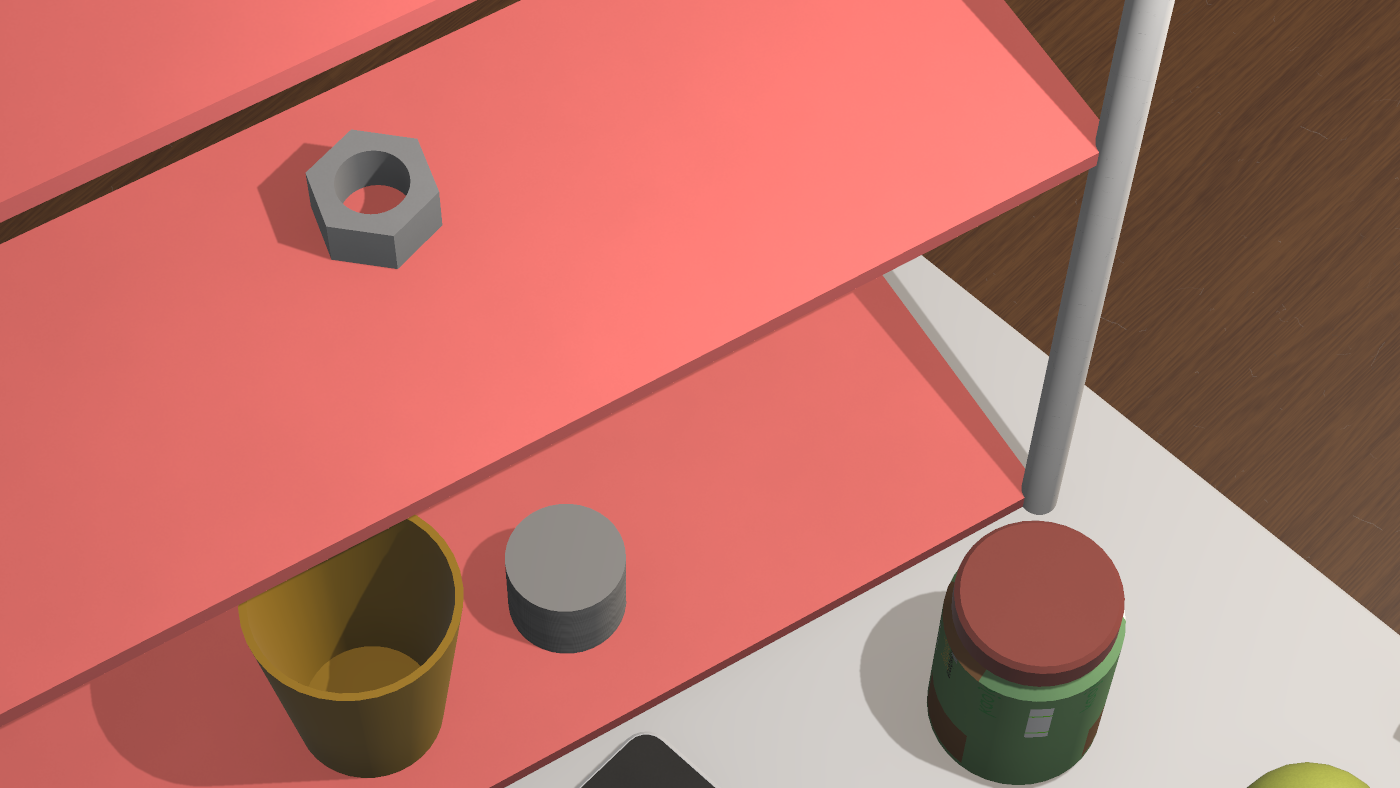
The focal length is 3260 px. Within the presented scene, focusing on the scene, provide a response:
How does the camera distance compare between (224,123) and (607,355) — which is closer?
(607,355)

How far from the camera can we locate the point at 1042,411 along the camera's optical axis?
125.0 cm

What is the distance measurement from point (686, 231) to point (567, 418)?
3.18 inches

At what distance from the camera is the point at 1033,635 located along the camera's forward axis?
1.174 m

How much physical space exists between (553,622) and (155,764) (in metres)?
0.161

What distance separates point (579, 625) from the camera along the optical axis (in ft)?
4.110

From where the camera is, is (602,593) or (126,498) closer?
(126,498)

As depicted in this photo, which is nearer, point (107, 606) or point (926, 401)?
point (107, 606)

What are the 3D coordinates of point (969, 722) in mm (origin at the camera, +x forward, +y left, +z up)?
(1219, -101, -123)

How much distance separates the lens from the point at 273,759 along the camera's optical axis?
1249 mm

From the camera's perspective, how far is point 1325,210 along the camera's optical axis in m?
2.116

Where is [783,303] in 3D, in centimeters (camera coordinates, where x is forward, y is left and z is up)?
(106.5, -2.7, 3.0)

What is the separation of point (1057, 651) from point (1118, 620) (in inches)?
1.03

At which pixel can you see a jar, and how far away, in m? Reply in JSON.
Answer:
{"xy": [1026, 652], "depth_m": 1.171}

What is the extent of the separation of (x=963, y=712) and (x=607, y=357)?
24.5 centimetres

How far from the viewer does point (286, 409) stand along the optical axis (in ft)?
3.420

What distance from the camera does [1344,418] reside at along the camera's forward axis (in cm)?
203.9

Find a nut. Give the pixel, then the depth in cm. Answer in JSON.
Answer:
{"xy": [363, 170], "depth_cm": 107.7}

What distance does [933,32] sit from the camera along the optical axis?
112.0 centimetres
